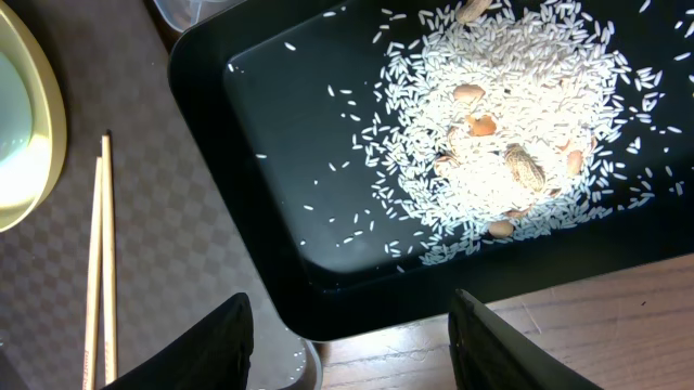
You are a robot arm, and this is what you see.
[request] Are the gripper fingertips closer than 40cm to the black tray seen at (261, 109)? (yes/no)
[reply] yes
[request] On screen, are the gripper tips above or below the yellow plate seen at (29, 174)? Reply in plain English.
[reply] In the photo, the gripper tips are below the yellow plate seen at (29, 174).
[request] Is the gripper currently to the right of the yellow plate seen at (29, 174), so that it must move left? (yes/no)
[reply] yes
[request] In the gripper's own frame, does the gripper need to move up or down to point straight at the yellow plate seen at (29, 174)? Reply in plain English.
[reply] To aim directly at the yellow plate seen at (29, 174), the end effector must shift, in its own frame, down.
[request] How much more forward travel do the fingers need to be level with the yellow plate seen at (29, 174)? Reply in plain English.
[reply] Projected onto the approach axis, the distance from the fingertips to the yellow plate seen at (29, 174) comes to 16.5cm.
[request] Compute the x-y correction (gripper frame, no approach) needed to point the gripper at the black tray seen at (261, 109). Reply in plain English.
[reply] The in-plane displacement from the gripper axis to the black tray seen at (261, 109) amounts to 5.2cm to the left and 2.8cm up.
